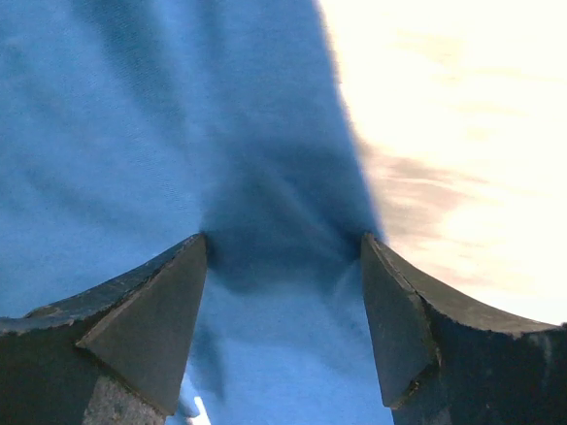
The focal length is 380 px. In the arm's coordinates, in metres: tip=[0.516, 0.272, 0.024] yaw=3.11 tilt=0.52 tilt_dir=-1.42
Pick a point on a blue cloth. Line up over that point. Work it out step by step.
Blue cloth: at (157, 100)
Spot straight below the gripper: (283, 241)
Gap right in the picture ~ -0.044 m
Gap up in the picture ~ 0.054 m
Picture right, in the arm's axes = (cos(yaw), sin(yaw)) = (cos(3.11), sin(3.11)) = (-1.000, 0.032)
Picture up, in the arm's axes = (-sin(yaw), cos(yaw)) = (-0.032, -1.000)
Move = gap right * picture right + gap up * picture up = -0.044 * (-1.000, 0.032) + 0.054 * (-0.032, -1.000) = (0.042, -0.055) m
Goal = tip + move = (0.516, 0.272) + (0.042, -0.055) = (0.558, 0.217) m
Length of the move = sqrt(0.042**2 + (-0.055)**2) = 0.069 m
Already lined up (within 0.02 m)? 0.069 >= 0.02, so no
